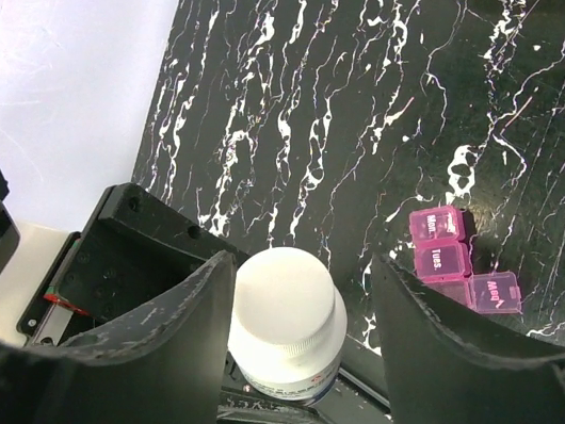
camera to the spot at (14, 106) distance pls approximately 612 millimeters
camera to the spot at (552, 85) distance pls approximately 299 millimeters
camera to the spot at (23, 292) distance pls approximately 185 millimeters
camera to the spot at (503, 101) distance pls approximately 323 millimeters
